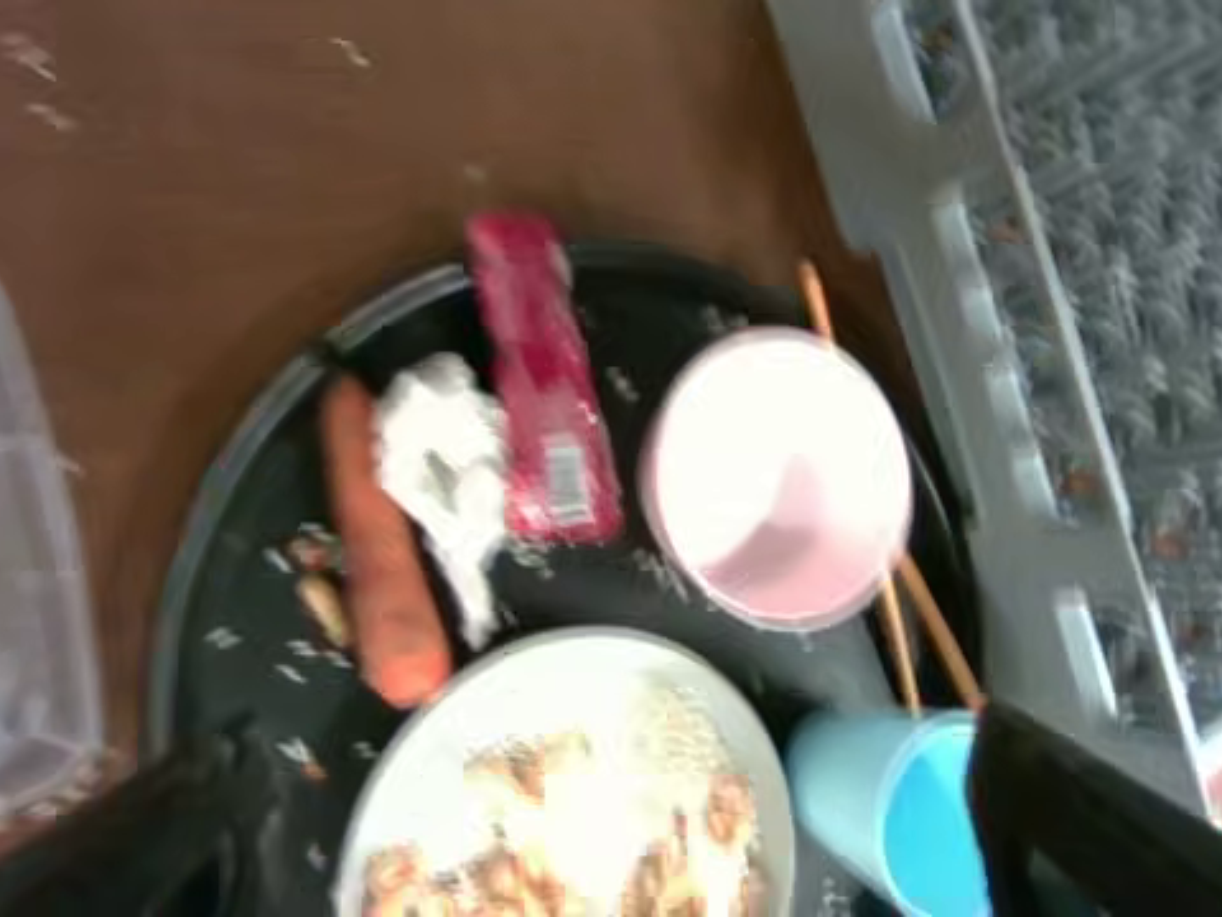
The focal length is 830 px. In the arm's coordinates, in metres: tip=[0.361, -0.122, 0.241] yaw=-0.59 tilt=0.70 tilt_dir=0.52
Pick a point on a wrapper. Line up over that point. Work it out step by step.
Wrapper: pixel (533, 378)
Going straight down, the gripper lands at: (409, 640)
Error right in the image ≈ 0.043 m
Error up in the image ≈ 0.102 m
Image right, in the arm's axes = (cos(yaw), sin(yaw)) = (cos(-0.59), sin(-0.59)) = (0.831, -0.556)
Image up, in the arm's axes = (-sin(yaw), cos(yaw)) = (0.556, 0.831)
Move = error right * image right + error up * image up = 0.043 * (0.831, -0.556) + 0.102 * (0.556, 0.831) = (0.092, 0.061) m
New position = tip + move = (0.361, -0.122) + (0.092, 0.061) = (0.453, -0.061) m
Length of the move = sqrt(0.092^2 + 0.061^2) = 0.110 m
Lined up to begin with (within 0.02 m)? 0.110 >= 0.02, so no
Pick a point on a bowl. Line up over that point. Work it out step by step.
Bowl: pixel (775, 477)
Going straight down, the gripper lands at: (409, 640)
Error right in the image ≈ 0.167 m
Error up in the image ≈ 0.074 m
Image right, in the arm's axes = (cos(yaw), sin(yaw)) = (cos(-0.59), sin(-0.59)) = (0.831, -0.556)
Image up, in the arm's axes = (-sin(yaw), cos(yaw)) = (0.556, 0.831)
Move = error right * image right + error up * image up = 0.167 * (0.831, -0.556) + 0.074 * (0.556, 0.831) = (0.180, -0.031) m
New position = tip + move = (0.361, -0.122) + (0.180, -0.031) = (0.541, -0.153) m
Length of the move = sqrt(0.180^2 + (-0.031)^2) = 0.183 m
Lined up to begin with (within 0.02 m)? 0.183 >= 0.02, so no
